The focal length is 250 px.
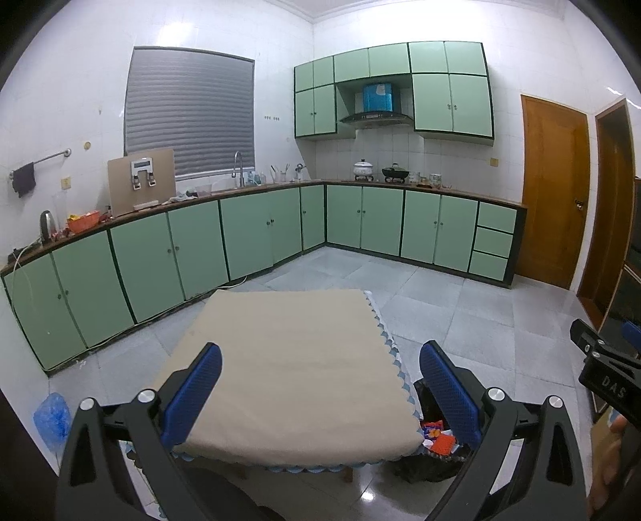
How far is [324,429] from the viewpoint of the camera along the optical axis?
0.359m

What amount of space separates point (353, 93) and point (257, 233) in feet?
6.947

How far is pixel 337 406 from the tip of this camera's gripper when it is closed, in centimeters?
34.8

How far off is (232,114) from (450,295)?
102.61 inches

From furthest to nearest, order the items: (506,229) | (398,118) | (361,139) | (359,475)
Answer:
(361,139) → (398,118) → (506,229) → (359,475)

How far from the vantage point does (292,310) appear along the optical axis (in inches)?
28.09

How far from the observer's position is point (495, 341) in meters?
1.187

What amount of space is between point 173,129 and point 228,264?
4.332ft

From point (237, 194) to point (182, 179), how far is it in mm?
611

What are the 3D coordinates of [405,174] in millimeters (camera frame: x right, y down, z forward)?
(850, -991, 2215)

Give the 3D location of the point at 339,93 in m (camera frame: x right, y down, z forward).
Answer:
(0.216, -2.030, 2.235)

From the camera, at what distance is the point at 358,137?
264.6 centimetres

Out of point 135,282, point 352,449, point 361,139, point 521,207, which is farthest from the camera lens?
point 361,139

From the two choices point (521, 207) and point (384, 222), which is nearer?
point (521, 207)

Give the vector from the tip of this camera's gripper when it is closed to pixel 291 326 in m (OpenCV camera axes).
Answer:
(-0.079, 0.109, 0.511)

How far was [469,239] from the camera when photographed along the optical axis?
1866mm

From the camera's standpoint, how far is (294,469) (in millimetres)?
321

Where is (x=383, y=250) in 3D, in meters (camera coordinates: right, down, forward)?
(0.644, -0.232, 2.441)

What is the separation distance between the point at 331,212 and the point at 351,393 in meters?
2.412

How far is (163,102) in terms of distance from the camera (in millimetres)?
1372

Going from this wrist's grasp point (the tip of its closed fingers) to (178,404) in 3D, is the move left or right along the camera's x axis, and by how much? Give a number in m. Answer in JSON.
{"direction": "left", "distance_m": 0.055}

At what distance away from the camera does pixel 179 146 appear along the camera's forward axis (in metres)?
1.660

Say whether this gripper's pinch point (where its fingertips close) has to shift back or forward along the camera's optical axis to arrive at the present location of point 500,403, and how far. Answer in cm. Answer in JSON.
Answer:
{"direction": "back", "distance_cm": 6.8}

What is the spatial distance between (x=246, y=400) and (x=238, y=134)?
2466mm

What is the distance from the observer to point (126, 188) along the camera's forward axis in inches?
47.40

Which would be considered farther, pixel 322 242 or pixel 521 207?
pixel 322 242

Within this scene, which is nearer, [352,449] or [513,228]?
[352,449]
